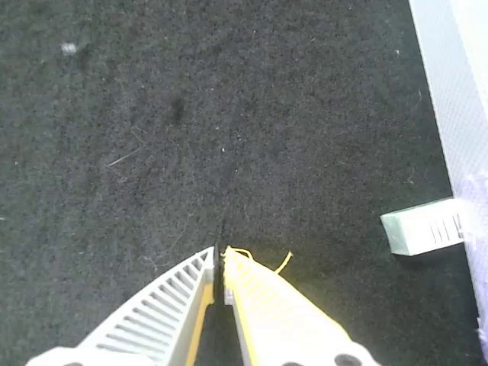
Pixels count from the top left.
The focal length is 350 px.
- Verify: width of the pale block > 4 cm? True or false?
- false
